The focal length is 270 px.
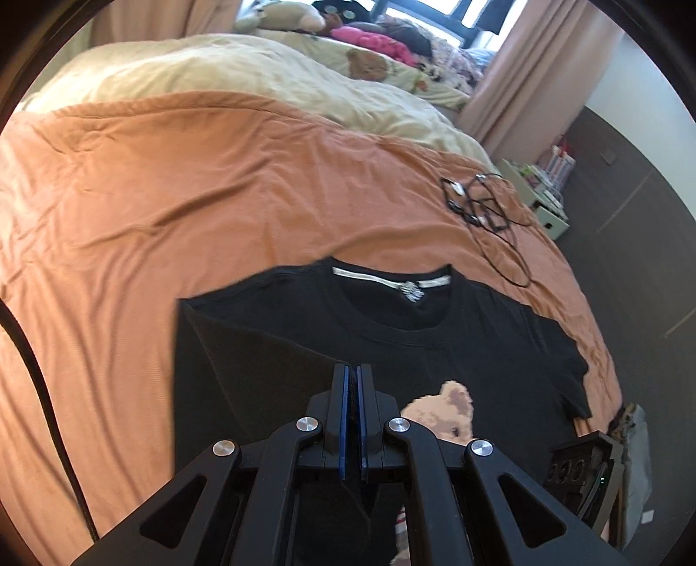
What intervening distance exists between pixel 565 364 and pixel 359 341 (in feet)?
1.31

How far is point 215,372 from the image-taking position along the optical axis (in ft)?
0.66

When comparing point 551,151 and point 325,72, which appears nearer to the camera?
point 325,72

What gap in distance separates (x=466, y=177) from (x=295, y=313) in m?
0.54

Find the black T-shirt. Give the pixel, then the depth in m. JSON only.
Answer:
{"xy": [487, 348], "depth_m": 0.321}

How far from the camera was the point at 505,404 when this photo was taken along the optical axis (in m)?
0.28

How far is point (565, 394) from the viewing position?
1.060 ft

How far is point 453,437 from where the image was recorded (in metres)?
0.24

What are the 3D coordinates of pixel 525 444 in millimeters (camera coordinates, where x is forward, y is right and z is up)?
(253, 229, -187)

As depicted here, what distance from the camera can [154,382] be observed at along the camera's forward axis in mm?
179

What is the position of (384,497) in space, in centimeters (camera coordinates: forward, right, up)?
(18.6, 3.1, -17.2)

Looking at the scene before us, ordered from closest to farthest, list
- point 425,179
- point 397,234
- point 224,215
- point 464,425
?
point 464,425
point 224,215
point 397,234
point 425,179

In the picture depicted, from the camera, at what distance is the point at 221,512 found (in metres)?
0.04

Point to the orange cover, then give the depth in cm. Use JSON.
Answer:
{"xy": [209, 183], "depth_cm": 31.3}

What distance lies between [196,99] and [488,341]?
0.62 m

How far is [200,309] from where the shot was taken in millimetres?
228

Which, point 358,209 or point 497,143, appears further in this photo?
point 497,143

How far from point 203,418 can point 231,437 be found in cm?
2.8

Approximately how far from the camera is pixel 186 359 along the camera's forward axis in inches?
7.82
